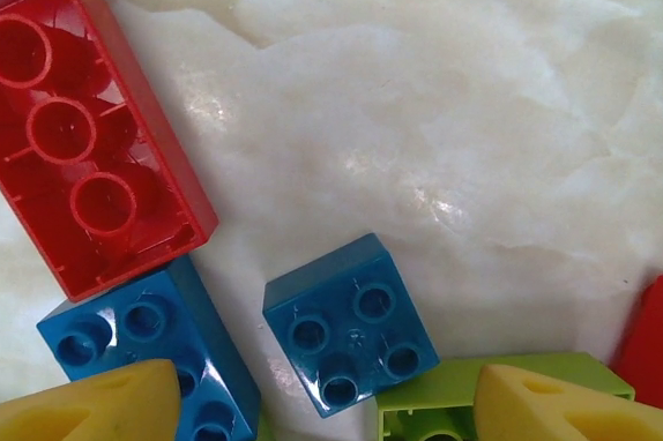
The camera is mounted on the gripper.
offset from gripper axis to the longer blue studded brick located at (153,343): 39 mm left, then 2 mm up.
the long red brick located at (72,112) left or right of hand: Left.
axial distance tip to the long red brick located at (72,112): 22 mm.
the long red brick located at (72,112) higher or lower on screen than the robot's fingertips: Higher.
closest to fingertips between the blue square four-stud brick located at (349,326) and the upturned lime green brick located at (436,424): The blue square four-stud brick.
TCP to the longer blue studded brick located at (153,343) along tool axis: 10 mm.
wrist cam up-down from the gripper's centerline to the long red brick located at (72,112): 51 mm up.
